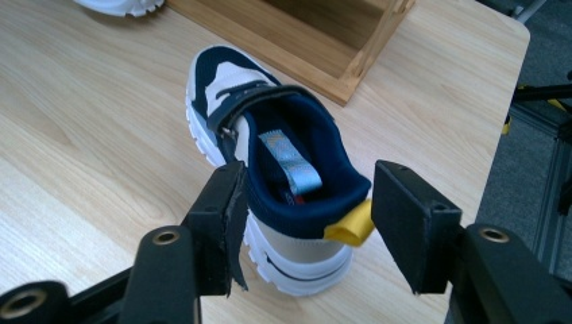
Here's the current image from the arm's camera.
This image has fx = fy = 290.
which one closer to camera, the point at x=470, y=53 or the point at x=534, y=135?
the point at x=470, y=53
In terms of distance from the camera, does the point at x=358, y=142 exceed the point at x=262, y=220?
yes
What distance is the point at x=364, y=95 from the camera at (centimetres)?
31.7 cm
So how far is the point at x=470, y=53 from the point at x=364, y=95 (centimetres)?
17.0 cm
Which one is closer up, the point at x=331, y=138 or the point at x=529, y=146?
the point at x=331, y=138
Please estimate how far the point at x=331, y=138 lies from the point at x=262, y=220. I need it in centimetres.
6.9 cm
Estimate the distance that separates the point at x=529, y=146 and the point at x=534, y=135. I need it in centimetres.
6.5 cm
